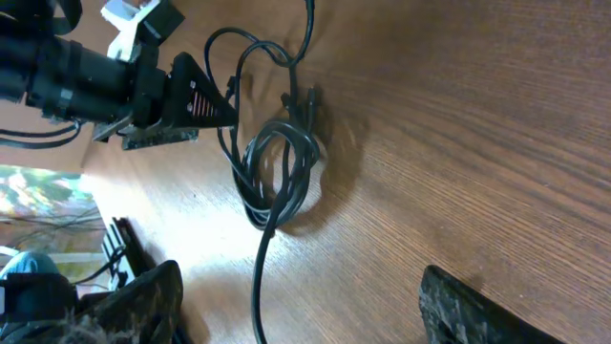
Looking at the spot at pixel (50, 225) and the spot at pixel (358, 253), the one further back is the spot at pixel (50, 225).
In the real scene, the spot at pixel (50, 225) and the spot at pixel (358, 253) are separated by 2.661 meters, point to point.
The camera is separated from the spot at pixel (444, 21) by 0.236 meters.
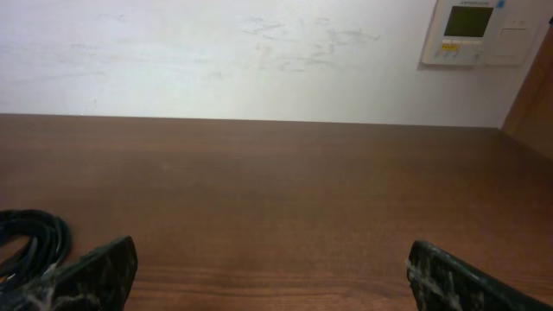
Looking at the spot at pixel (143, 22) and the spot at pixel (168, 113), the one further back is the spot at pixel (168, 113).
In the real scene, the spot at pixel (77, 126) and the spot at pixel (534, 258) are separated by 0.756 meters, point to point.
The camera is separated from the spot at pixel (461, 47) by 0.555 meters.
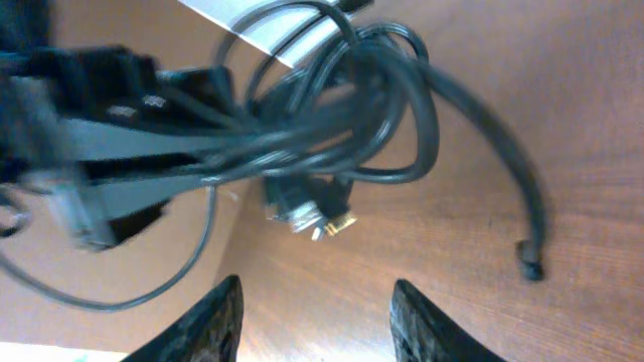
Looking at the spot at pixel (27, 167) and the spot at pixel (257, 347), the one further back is the spot at pixel (257, 347).
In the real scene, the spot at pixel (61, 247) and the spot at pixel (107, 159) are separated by 0.690 meters, point to point.
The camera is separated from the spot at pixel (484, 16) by 0.347 meters.
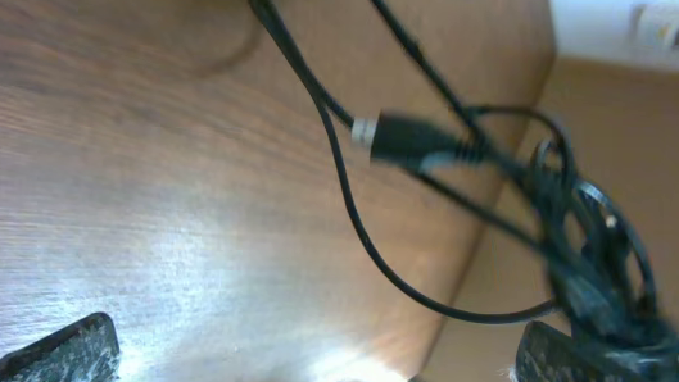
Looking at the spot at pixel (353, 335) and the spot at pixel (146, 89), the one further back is the spot at pixel (353, 335).
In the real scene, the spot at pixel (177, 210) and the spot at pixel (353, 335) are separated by 0.376 meters, point to point.
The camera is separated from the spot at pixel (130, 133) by 0.223 meters.
